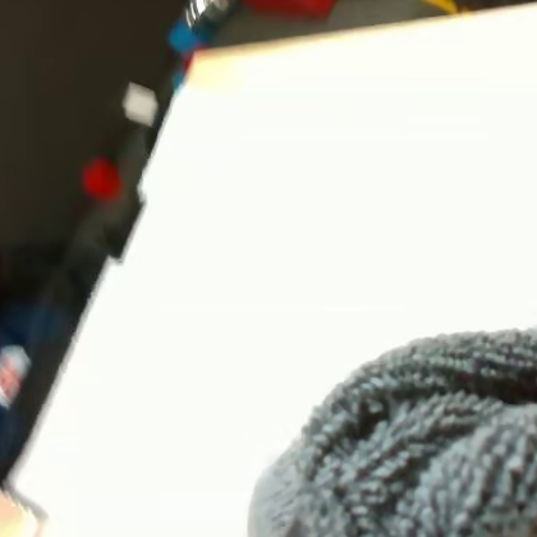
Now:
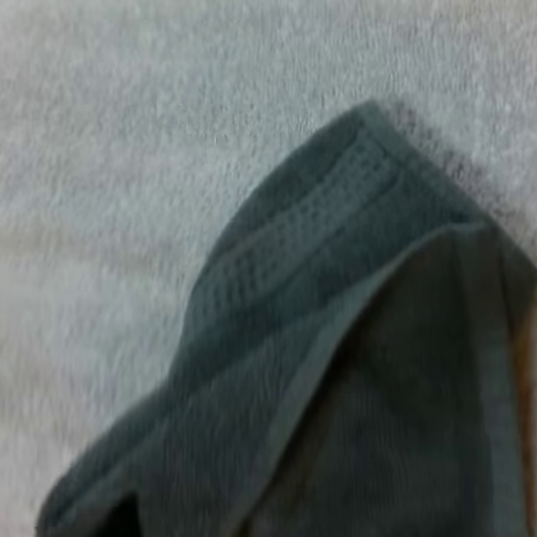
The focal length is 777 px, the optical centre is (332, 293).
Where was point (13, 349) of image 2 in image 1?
out of view
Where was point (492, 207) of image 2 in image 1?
out of view
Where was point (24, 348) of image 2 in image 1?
out of view
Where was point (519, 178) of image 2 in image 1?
out of view
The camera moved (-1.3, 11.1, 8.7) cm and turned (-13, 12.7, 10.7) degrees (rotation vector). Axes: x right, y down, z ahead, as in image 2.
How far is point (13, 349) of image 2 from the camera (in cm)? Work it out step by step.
Same point in image 1: out of view, so can't triangulate
Depth ≈ 43.9 cm
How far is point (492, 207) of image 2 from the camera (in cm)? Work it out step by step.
Same point in image 1: out of view, so can't triangulate
Depth ≈ 32.3 cm
